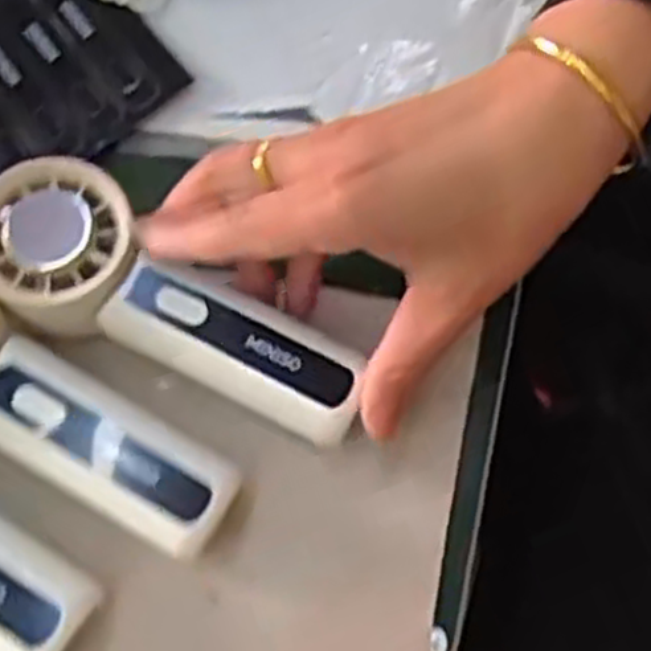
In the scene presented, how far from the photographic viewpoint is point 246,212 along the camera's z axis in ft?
1.193

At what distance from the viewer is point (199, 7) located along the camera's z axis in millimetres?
470

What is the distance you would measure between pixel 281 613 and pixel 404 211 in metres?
0.157

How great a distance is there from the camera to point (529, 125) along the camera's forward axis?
0.329m

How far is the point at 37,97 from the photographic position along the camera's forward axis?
1.547ft

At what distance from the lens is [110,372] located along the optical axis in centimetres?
40.3

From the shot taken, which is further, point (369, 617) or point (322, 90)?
point (322, 90)

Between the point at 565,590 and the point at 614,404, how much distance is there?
0.089 meters

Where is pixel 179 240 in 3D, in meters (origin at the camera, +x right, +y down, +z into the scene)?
(-0.052, -0.031, 0.378)

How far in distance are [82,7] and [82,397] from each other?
198mm

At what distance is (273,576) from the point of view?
15.26 inches

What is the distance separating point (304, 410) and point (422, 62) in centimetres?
18.0

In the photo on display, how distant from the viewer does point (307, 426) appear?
0.384 metres

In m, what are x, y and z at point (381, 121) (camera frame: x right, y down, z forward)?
(0.019, -0.069, 0.343)

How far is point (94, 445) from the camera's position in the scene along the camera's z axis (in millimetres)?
374

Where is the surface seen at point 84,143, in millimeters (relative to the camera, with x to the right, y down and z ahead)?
(-105, -81, 462)

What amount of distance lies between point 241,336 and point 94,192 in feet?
0.256

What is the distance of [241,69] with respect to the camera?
1.517ft

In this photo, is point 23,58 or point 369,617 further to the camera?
point 23,58

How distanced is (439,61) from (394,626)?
246 mm
